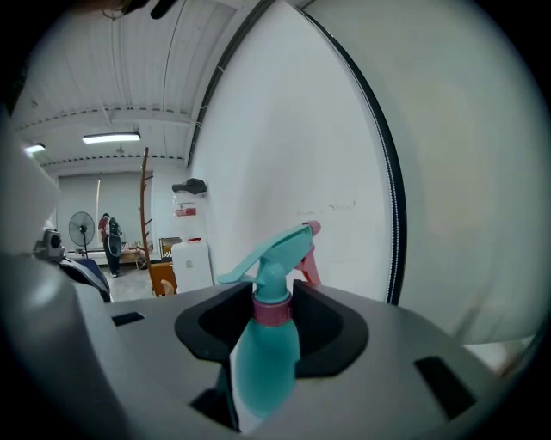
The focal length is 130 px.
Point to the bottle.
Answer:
[263, 352]

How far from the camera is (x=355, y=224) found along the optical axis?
6.79 inches

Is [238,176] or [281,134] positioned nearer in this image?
[281,134]

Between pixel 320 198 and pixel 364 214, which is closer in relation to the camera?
pixel 364 214

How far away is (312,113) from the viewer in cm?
21.4

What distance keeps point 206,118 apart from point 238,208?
1.905 m

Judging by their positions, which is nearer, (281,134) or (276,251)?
(276,251)

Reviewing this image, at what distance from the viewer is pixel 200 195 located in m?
0.972

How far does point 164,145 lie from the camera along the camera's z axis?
2418 mm

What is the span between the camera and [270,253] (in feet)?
0.312

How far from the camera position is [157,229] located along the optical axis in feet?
9.402

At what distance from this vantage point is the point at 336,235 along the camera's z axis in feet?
0.645

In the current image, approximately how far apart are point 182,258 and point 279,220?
94.6 centimetres

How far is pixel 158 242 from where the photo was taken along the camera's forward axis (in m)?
2.848

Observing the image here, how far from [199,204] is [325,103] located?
1.067 m

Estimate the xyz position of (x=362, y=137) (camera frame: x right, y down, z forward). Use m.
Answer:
(0.126, -0.116, 0.153)

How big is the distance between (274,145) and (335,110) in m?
0.172

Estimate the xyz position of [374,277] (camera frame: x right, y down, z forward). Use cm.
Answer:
(13.9, 8.6, 14.9)
